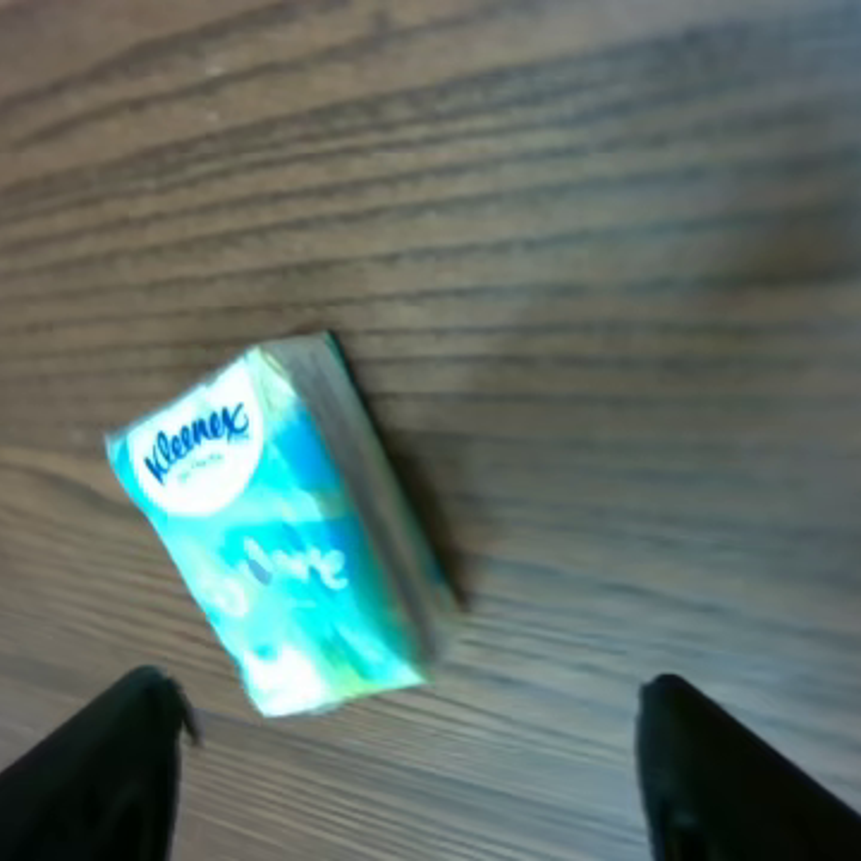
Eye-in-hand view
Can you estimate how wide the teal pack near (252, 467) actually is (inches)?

1.9 in.

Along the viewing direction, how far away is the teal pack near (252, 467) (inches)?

5.9 in.

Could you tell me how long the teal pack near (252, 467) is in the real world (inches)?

2.8 in.

